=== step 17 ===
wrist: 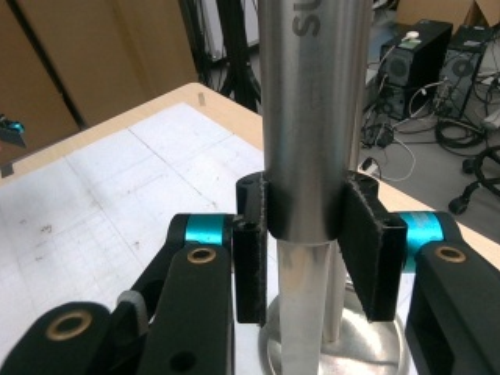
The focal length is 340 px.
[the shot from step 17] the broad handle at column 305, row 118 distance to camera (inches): 3.4
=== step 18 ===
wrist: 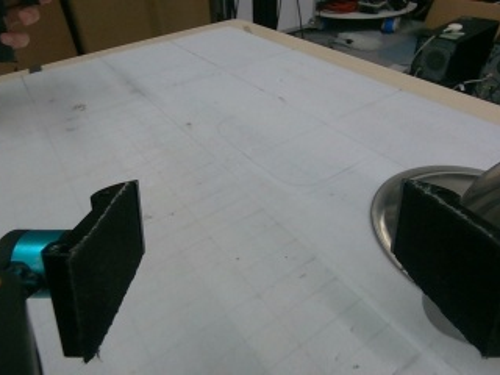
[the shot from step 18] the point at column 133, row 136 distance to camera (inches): 14.1
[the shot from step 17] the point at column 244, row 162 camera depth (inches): 22.3
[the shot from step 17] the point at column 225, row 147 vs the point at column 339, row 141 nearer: point at column 339, row 141
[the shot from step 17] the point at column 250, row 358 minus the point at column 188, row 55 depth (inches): -69.5
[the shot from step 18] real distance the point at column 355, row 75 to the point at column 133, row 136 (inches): 11.7
